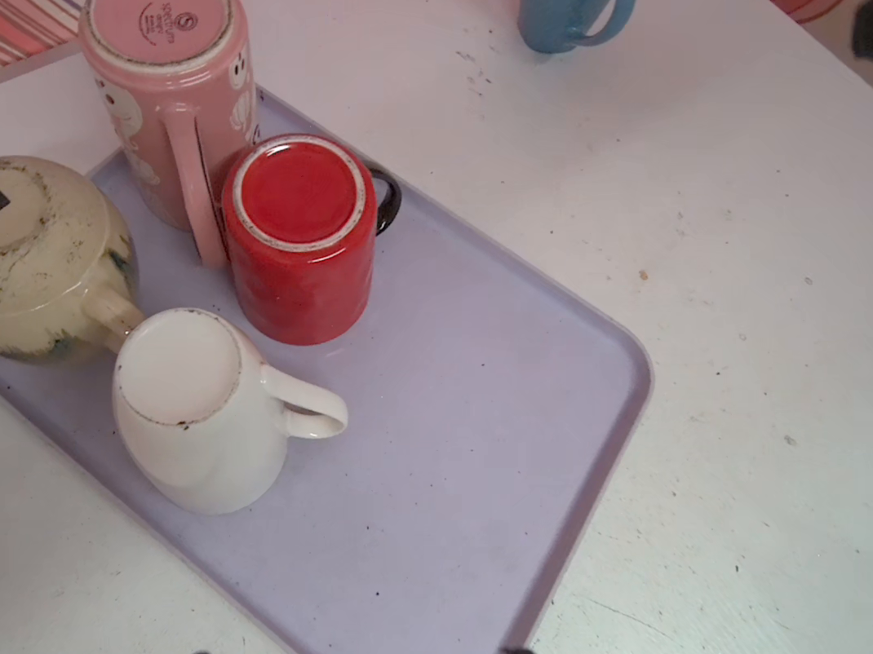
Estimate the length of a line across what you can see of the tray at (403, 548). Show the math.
Real span ≈ 38.5 cm
Edge pixels: (93, 174), (557, 576)
Apparent span = √((557 − 93)² + (576 − 174)²) = 614 px
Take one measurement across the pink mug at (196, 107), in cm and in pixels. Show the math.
Real span ≈ 7.9 cm
Edge pixels: (120, 139), (253, 84)
Apparent span = √((253 − 120)² + (139 − 84)²) = 144 px
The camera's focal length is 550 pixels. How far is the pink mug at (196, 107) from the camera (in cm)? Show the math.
Distance = focal length × real span ÷ apparent span = 550 × 7.9 ÷ 144 = 30.2 cm
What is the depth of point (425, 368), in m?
0.350
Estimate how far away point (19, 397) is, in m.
0.324
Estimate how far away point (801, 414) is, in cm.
36.2
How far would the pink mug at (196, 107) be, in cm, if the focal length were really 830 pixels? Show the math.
Distance = focal length × real span ÷ apparent span = 830 × 7.9 ÷ 144 = 45.5 cm
